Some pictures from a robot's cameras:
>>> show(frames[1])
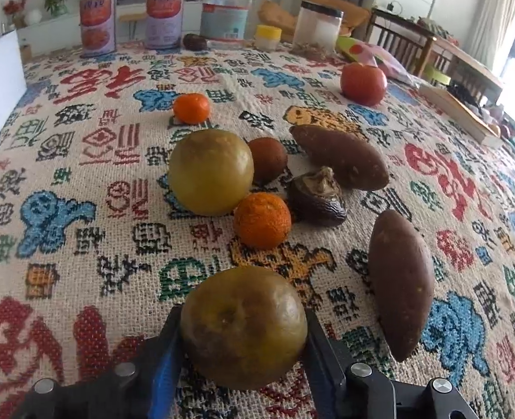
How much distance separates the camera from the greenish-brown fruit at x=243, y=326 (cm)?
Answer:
8.6 cm
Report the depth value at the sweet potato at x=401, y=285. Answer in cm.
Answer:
12.8 cm
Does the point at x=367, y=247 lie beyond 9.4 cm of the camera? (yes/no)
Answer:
yes
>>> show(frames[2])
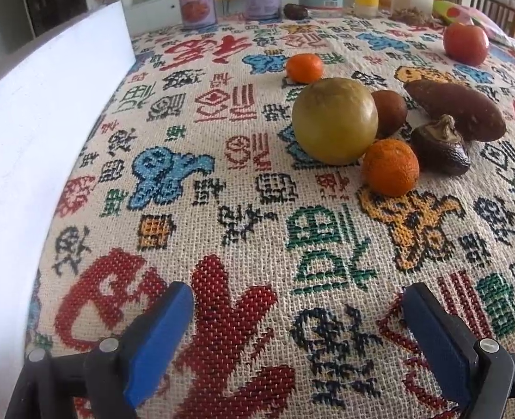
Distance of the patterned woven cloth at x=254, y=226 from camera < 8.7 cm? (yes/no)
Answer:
no
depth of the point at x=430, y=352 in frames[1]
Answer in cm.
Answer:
13.1 cm
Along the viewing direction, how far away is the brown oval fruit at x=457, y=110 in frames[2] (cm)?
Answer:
15.4 cm
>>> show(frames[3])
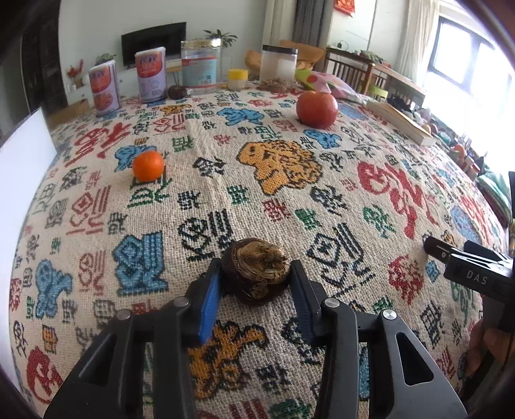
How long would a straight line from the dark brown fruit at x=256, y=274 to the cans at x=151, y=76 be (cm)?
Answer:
41.1 cm
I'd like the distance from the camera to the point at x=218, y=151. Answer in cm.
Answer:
21.3 cm
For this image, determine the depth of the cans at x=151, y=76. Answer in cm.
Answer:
28.5 cm
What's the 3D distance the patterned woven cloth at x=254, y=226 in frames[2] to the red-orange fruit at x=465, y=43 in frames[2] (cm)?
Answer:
35.9 cm
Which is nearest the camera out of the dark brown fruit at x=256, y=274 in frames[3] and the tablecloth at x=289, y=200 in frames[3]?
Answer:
the dark brown fruit
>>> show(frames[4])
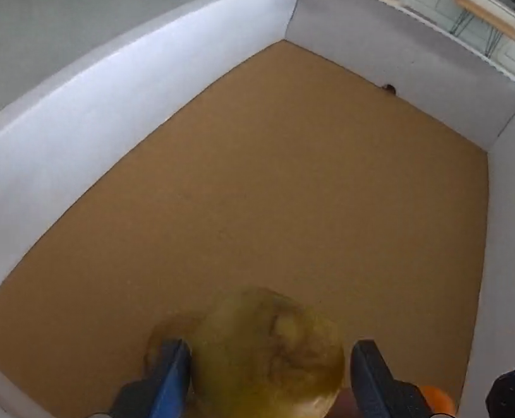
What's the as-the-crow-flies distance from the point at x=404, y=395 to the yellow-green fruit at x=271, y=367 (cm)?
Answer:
3.4 cm
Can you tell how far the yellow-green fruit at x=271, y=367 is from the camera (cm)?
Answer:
9.1 cm
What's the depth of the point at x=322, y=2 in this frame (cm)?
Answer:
39.9 cm
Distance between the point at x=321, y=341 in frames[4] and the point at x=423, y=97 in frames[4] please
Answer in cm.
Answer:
39.9 cm
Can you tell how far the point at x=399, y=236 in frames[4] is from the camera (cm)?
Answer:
29.3 cm
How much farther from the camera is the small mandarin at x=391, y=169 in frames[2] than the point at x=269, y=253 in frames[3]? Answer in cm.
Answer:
2.1 cm
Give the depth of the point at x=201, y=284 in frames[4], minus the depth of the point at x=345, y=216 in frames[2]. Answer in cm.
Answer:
9.1 cm
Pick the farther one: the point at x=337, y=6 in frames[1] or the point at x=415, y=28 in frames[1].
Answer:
the point at x=337, y=6 in frames[1]
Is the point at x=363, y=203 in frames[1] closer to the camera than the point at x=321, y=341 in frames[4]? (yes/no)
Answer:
no
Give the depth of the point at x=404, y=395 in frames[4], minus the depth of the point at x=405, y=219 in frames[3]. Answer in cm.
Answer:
-9.2 cm
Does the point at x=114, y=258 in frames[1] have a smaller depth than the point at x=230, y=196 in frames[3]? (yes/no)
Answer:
yes
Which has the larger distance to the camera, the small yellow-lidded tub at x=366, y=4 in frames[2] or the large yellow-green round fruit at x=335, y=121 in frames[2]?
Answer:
the small yellow-lidded tub
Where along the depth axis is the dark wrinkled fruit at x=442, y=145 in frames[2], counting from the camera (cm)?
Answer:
13.4 cm
